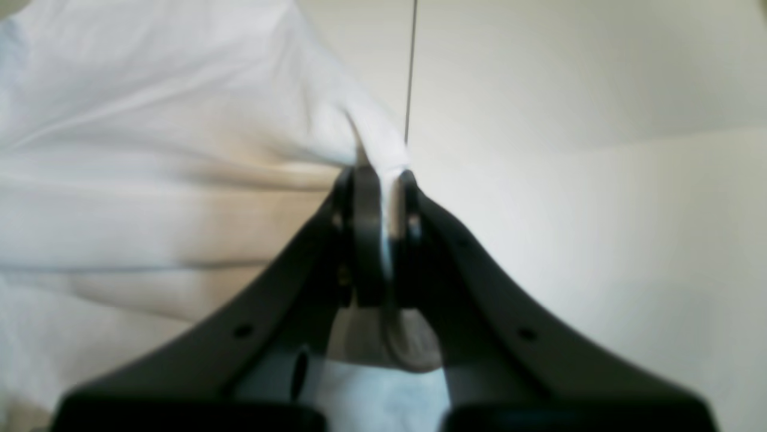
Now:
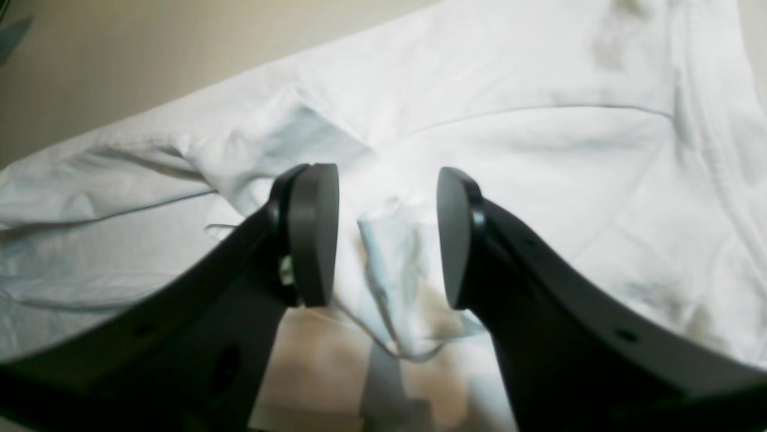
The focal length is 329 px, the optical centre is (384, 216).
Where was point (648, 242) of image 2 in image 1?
out of view
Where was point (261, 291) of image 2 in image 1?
on the gripper
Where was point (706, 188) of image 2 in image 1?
out of view
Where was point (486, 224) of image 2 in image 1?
on the gripper
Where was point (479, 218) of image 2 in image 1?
on the gripper
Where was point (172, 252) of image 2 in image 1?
out of view
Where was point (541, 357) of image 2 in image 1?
on the gripper
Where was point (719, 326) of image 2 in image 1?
out of view
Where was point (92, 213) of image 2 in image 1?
out of view
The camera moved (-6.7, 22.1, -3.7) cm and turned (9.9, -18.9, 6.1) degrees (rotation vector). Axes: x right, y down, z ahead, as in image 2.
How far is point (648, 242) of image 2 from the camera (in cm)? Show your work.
Same point in image 1: out of view, so can't triangulate
Depth by eye ≈ 15.6 cm
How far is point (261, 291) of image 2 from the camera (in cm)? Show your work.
Same point in image 1: it moves with the camera, so can't triangulate
Depth by eye ≈ 8.0 cm
